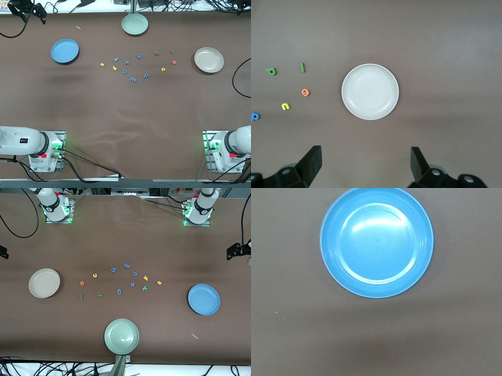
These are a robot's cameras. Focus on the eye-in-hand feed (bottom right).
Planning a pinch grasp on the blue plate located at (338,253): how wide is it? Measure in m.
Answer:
0.198
